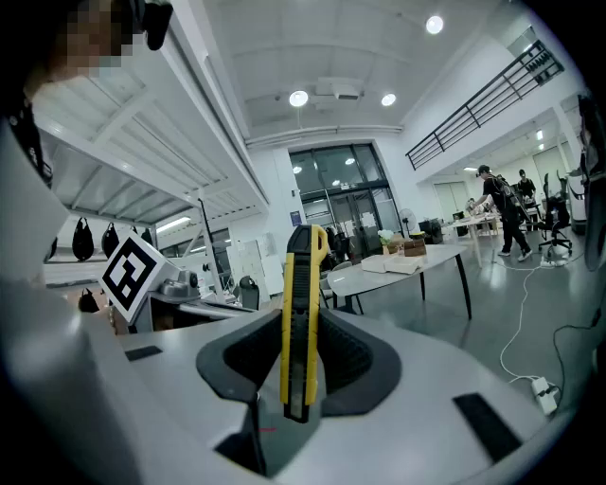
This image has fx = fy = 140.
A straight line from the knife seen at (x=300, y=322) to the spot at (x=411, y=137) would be 678 cm long.
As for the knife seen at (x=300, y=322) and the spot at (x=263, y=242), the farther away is the spot at (x=263, y=242).
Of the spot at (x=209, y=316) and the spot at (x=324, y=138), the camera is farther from the spot at (x=324, y=138).
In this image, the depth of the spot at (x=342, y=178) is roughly 467 cm.
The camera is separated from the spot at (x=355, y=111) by 362 cm.
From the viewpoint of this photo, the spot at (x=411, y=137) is 390 cm away.
